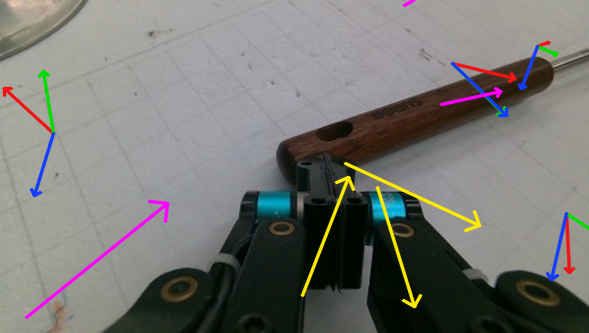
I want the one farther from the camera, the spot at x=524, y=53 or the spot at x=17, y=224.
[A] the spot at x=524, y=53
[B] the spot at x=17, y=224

A

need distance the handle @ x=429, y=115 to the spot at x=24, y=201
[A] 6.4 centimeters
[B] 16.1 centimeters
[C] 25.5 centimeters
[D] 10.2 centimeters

B

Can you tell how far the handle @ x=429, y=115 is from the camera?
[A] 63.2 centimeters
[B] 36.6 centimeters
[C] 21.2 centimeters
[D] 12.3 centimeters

D

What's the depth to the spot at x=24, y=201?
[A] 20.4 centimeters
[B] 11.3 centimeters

B

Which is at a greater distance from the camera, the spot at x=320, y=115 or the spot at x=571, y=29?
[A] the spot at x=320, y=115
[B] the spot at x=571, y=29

B

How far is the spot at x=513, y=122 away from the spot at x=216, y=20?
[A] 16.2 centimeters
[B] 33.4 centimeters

A

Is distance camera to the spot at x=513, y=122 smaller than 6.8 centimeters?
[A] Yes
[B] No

B

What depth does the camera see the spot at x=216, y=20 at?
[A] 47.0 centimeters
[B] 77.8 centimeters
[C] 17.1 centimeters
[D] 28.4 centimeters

C

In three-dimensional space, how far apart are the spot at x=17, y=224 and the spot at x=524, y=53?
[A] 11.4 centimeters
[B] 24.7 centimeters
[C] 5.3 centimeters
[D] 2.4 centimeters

B

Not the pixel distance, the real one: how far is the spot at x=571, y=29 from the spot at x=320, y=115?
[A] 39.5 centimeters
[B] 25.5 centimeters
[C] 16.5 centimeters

C

